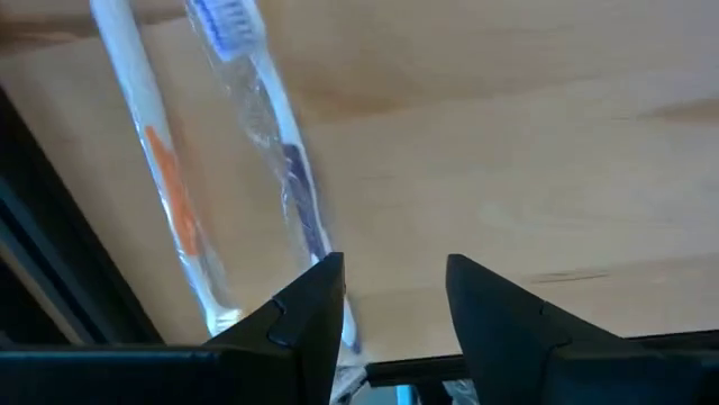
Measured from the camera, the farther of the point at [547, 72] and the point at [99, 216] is the point at [99, 216].
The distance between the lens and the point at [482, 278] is 3 inches.
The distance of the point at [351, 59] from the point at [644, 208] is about 6 inches.
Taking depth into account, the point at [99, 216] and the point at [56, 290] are 2 inches apart.
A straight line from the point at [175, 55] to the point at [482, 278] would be 5 inches long.
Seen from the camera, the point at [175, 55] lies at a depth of 5 inches.
